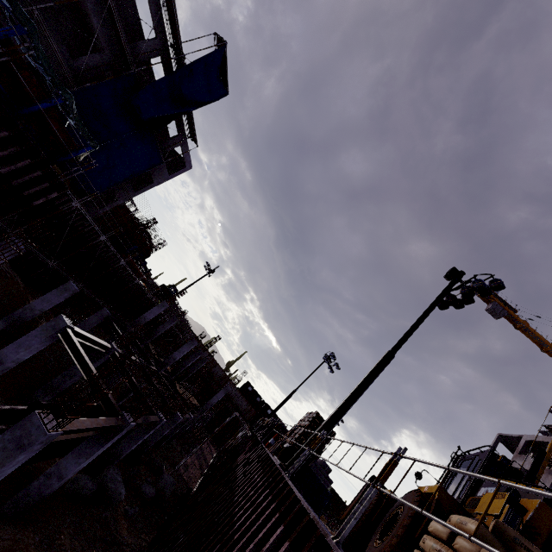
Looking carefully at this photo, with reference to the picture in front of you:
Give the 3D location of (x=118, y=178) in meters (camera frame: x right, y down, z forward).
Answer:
(-13.85, -8.61, 24.28)

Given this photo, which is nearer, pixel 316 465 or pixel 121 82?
pixel 121 82

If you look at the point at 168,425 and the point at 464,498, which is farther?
the point at 168,425

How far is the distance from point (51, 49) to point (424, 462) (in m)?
26.0

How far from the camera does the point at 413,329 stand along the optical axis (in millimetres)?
11297

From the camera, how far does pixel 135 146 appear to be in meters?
23.2

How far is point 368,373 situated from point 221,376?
164ft

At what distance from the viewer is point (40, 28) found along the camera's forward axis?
15.9 m

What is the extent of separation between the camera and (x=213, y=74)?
75.6 feet

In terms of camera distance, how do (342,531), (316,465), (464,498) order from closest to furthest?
1. (342,531)
2. (464,498)
3. (316,465)

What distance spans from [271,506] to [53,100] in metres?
12.5

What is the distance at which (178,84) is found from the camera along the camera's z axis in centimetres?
2161

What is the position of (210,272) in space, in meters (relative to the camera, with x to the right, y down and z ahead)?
(-10.87, -0.65, 46.06)

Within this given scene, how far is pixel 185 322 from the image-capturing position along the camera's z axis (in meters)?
52.8

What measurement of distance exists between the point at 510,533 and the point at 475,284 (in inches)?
421

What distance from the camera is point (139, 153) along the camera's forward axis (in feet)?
78.5

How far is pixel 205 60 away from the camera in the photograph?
71.6 ft

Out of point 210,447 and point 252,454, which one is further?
point 210,447

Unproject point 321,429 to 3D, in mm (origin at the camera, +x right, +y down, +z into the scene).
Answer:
(1525, 5186, 9297)

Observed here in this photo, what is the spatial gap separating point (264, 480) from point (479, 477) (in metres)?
5.29

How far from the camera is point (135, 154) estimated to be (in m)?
23.8

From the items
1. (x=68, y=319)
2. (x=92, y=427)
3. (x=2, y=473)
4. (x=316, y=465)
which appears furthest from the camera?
(x=316, y=465)

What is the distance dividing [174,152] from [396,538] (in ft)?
119
